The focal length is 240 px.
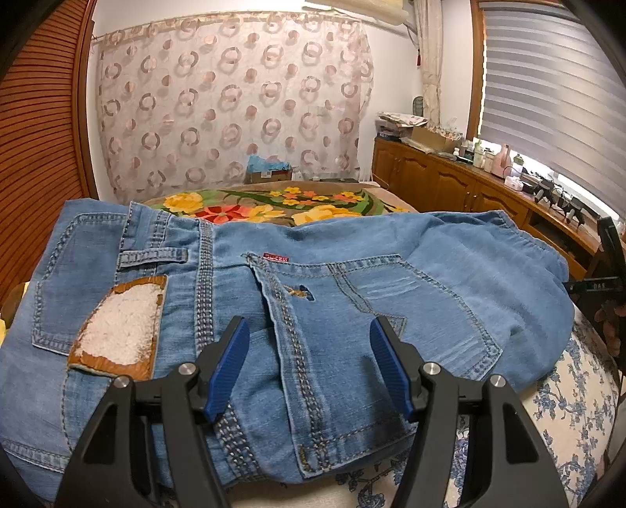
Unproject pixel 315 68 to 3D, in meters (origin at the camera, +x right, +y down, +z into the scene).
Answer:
(0.035, -1.523, 1.473)

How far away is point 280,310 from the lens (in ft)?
0.438

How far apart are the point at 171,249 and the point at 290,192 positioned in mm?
1111

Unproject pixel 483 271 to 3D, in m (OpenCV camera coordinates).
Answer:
(0.199, 0.015, 0.225)

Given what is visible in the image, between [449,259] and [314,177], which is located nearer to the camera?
[449,259]

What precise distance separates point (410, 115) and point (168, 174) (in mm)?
2141

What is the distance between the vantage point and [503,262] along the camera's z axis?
0.834 feet

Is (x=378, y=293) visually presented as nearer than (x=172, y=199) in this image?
Yes

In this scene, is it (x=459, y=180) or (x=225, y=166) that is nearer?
(x=459, y=180)

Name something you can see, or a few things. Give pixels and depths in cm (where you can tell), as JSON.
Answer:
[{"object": "wooden slatted door", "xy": [35, 156]}, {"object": "blue-and-white floral cloth", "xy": [579, 406]}, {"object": "patterned curtain", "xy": [235, 110], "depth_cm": 150.8}]

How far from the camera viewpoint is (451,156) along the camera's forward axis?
1.394 m

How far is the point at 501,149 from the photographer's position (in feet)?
3.606

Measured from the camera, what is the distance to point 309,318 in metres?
0.141

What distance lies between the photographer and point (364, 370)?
4.48 inches

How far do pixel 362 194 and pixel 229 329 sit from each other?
4.203 ft

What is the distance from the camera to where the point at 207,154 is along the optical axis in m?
1.624

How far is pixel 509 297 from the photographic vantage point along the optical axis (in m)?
0.182

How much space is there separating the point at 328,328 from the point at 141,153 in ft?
6.625
